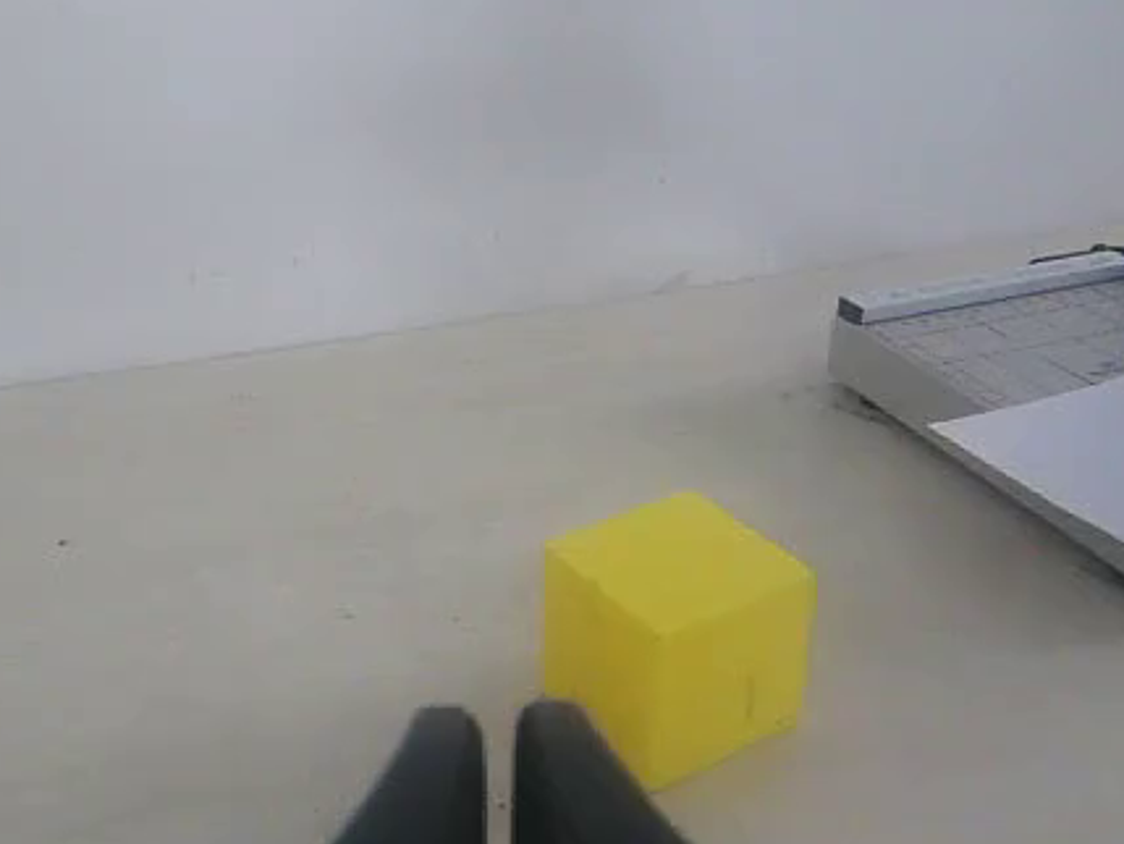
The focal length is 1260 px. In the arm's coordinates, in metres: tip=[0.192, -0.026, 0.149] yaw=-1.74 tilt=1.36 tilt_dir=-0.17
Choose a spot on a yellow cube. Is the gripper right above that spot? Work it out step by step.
Yellow cube: at (674, 612)
Going straight down, the gripper lands: below the picture
Gap right in the picture ≈ 0.061 m
Gap up in the picture ≈ 0.207 m
Picture right, in the arm's axes = (cos(yaw), sin(yaw)) = (cos(-1.74), sin(-1.74)) = (-0.168, -0.986)
Picture up, in the arm's axes = (-sin(yaw), cos(yaw)) = (0.986, -0.168)
Move = gap right × picture right + gap up × picture up = 0.061 × (-0.168, -0.986) + 0.207 × (0.986, -0.168) = (0.194, -0.095) m
New position = tip + move = (0.192, -0.026) + (0.194, -0.095) = (0.386, -0.121) m
Distance to move = √(0.194² + (-0.095)²) = 0.216 m
Lined up (within 0.02 m)? 0.216 ≥ 0.02, so no
